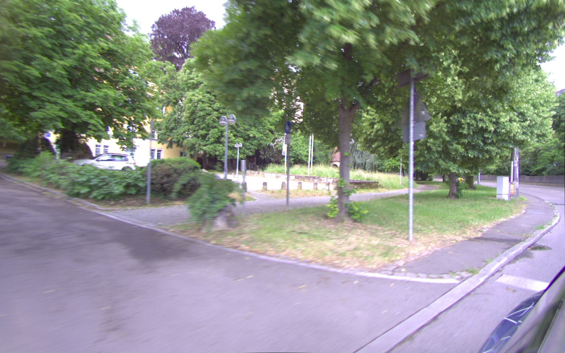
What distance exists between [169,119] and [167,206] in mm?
33200

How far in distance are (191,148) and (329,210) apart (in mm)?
33052

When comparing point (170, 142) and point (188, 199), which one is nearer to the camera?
point (188, 199)

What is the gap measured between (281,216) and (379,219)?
259 cm

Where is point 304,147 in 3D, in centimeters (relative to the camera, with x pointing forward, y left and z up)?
(4649, -410, 394)

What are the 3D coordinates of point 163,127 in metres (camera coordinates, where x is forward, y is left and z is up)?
(39.60, 15.67, 5.97)

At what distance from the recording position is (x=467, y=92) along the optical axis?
6.43 metres

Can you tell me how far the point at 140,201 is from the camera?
9.93m

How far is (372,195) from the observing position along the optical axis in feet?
56.0

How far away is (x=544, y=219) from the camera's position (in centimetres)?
923

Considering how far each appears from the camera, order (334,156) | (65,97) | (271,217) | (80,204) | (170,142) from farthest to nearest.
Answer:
(334,156) → (170,142) → (65,97) → (80,204) → (271,217)

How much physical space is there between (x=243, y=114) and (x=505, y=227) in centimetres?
738

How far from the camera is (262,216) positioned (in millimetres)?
7812

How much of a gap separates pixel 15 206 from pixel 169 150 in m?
40.6

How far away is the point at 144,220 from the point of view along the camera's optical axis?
7447mm

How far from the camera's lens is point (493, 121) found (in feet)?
37.8

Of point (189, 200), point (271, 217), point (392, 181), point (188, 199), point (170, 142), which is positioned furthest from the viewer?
point (170, 142)

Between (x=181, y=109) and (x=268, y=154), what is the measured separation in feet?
49.1

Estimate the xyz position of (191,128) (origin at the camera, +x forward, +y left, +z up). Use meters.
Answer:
(38.89, 11.62, 5.65)

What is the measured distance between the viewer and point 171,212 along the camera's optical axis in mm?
8425

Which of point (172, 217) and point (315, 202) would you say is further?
point (315, 202)

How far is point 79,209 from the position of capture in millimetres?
8542

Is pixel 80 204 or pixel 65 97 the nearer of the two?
pixel 80 204
